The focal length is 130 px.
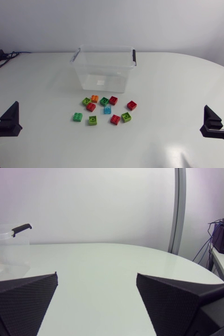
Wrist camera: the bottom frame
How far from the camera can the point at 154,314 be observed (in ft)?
0.253

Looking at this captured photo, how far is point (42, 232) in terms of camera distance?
705 millimetres

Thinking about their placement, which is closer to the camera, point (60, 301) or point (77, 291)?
point (60, 301)

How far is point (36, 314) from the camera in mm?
63

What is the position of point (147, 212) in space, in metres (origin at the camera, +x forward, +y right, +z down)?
(0.826, 0.243, -0.267)

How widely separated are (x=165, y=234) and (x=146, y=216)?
219mm

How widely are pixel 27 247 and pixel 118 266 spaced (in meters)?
0.369

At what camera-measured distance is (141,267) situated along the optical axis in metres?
0.526

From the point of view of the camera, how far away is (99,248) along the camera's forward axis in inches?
27.65

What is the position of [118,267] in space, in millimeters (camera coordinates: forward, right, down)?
(520, 26, 61)

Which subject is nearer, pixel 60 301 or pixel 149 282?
pixel 149 282

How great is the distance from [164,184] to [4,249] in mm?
979

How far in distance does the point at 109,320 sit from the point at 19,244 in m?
0.359

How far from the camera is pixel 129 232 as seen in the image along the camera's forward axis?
2.779 feet

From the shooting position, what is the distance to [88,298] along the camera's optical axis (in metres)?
0.334

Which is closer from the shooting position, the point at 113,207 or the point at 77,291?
the point at 77,291

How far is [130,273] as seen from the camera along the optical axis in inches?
18.80

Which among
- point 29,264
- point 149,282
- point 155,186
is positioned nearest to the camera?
point 149,282

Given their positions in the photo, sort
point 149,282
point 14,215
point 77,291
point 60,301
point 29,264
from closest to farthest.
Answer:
point 149,282 < point 60,301 < point 77,291 < point 29,264 < point 14,215

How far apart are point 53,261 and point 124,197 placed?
564 mm

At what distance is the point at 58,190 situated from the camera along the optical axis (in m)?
0.642

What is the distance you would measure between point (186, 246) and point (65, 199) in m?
1.026

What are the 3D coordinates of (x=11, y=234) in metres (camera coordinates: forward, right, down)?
(0.274, -0.274, -0.044)
